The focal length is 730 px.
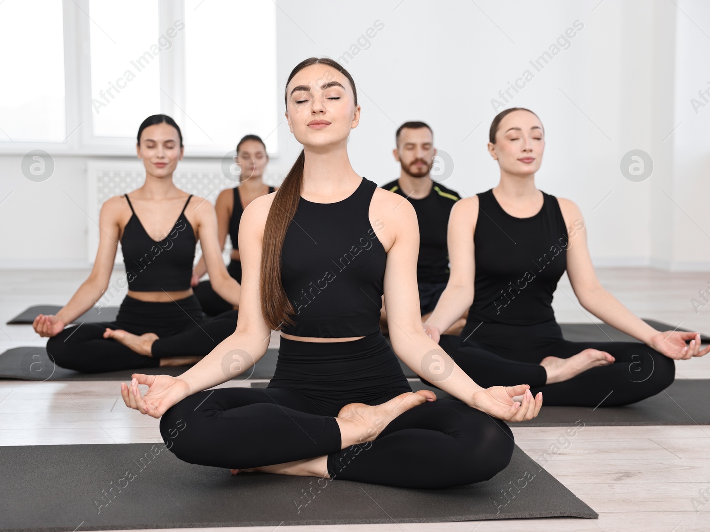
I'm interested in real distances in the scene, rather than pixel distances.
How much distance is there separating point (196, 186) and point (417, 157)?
2.95 meters

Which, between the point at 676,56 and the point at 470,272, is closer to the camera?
the point at 470,272

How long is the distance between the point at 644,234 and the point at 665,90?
3.93ft

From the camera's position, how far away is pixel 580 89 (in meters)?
6.10

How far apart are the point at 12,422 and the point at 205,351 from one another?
0.79 meters

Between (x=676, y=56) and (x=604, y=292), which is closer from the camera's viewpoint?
(x=604, y=292)

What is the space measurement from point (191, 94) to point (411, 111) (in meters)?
1.80

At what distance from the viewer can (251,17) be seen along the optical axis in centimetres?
590

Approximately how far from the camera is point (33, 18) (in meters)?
5.68

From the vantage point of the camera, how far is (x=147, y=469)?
1.60m

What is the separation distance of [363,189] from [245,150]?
2289 millimetres

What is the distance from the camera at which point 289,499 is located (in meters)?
1.45

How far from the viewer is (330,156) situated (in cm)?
162

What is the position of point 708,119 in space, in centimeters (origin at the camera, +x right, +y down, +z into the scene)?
(276, -114, 577)

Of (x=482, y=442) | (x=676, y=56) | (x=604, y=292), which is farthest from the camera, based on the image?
(x=676, y=56)

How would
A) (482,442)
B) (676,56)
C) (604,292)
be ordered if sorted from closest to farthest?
(482,442) < (604,292) < (676,56)

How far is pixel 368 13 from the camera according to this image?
5.92 meters

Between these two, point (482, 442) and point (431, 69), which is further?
point (431, 69)

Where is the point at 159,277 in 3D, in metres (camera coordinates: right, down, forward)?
(-0.75, 0.04, 2.78)

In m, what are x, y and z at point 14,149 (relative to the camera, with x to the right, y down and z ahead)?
(-2.67, -0.91, 5.66)

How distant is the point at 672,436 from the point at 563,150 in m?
4.50

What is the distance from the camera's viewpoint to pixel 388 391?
1.63 m

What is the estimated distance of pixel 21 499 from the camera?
1.42 m
